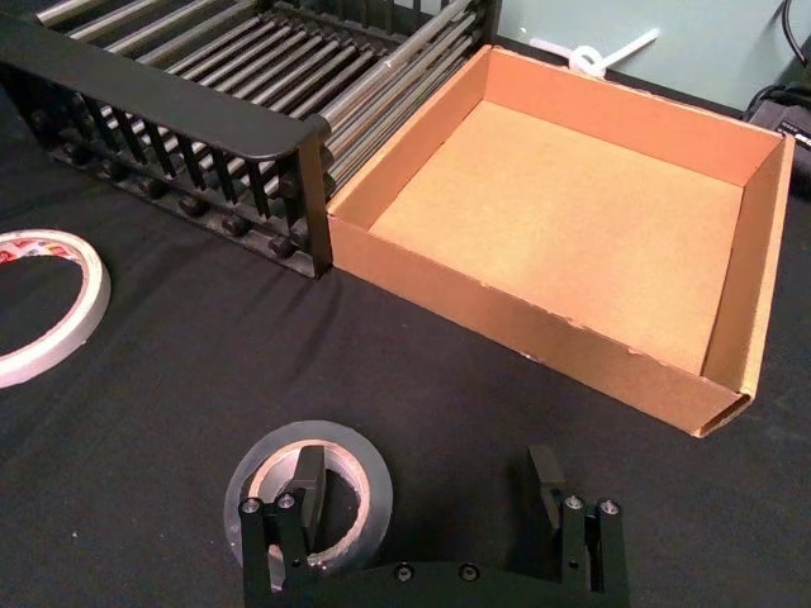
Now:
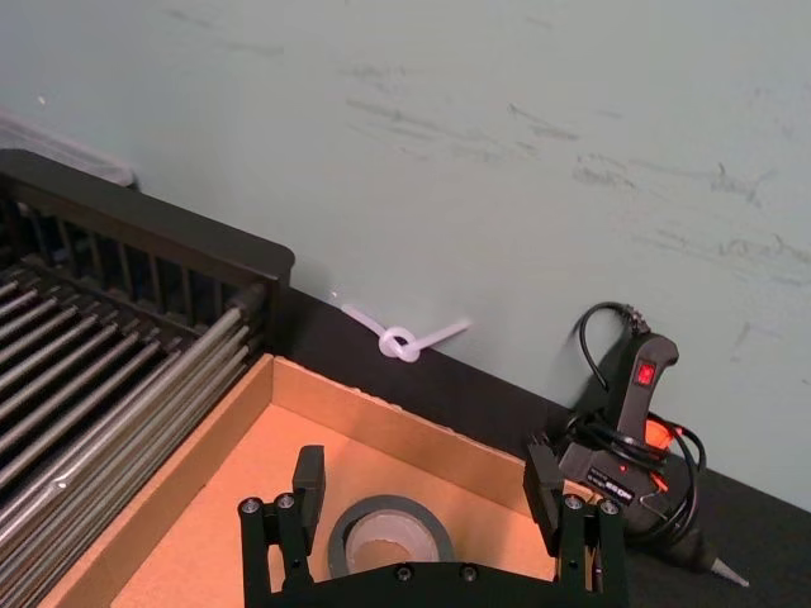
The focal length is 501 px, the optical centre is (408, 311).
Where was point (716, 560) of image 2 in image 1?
out of view
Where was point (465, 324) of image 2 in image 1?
[654, 34]
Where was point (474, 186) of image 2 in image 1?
out of view
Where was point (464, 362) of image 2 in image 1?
[647, 81]
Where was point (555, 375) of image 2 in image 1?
[743, 77]
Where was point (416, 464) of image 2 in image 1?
[609, 139]
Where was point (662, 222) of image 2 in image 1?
out of view
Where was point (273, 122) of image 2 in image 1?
out of view
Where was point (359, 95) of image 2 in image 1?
out of view
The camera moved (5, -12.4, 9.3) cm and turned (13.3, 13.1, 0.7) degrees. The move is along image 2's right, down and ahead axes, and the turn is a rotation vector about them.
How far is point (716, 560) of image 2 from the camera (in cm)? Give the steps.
In image 1: out of view, so can't triangulate
Estimated depth: about 26.8 cm
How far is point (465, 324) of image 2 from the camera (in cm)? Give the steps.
In image 1: (654, 34)
Lens distortion: small
Without the rotation = (654, 34) rotated by (-13.3, -13.1, -0.7) degrees = (507, 183)
Parallax in y = 183 - 324 = -141 px
Pixels from centre = 183 - 311 = -128 px
Depth = (focal length * move down - pixels from centre * move ahead) / parallax = (501 * (-12.4) - (-128) * 9.3) / (-141) = (-6212.4 - (-1190.4)) / (-141) = -5022 / (-141) = 35.6 cm
